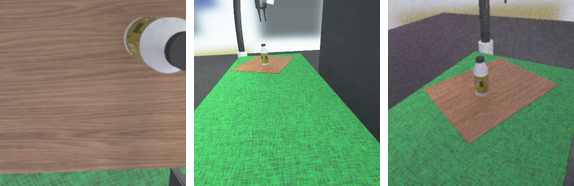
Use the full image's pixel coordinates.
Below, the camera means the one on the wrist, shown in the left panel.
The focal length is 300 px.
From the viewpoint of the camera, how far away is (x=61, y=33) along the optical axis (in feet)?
1.227

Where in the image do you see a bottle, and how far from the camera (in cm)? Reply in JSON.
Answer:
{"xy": [166, 43], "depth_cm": 25.4}

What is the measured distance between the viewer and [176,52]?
0.244m

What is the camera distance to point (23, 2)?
0.361 meters

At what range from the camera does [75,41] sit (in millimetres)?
378
